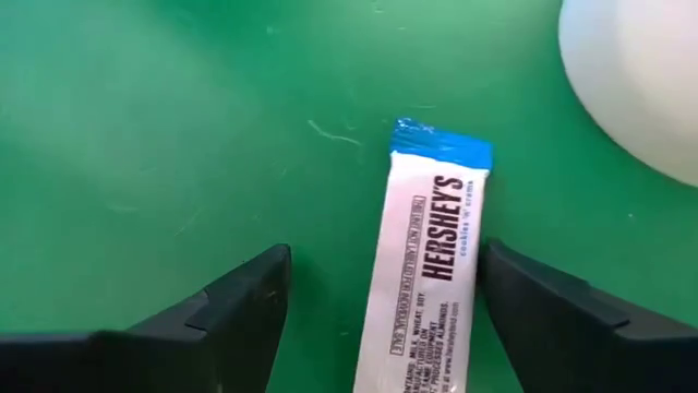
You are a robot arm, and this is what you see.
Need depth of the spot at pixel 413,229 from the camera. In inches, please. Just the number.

4.1

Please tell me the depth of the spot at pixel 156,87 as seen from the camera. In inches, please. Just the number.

5.0

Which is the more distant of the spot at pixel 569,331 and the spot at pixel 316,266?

spot at pixel 316,266

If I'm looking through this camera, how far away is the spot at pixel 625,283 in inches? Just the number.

4.0

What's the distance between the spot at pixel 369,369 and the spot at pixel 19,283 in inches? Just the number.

4.5

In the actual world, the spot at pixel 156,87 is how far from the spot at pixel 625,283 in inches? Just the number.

6.5

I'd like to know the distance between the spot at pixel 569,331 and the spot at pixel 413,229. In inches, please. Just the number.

1.8

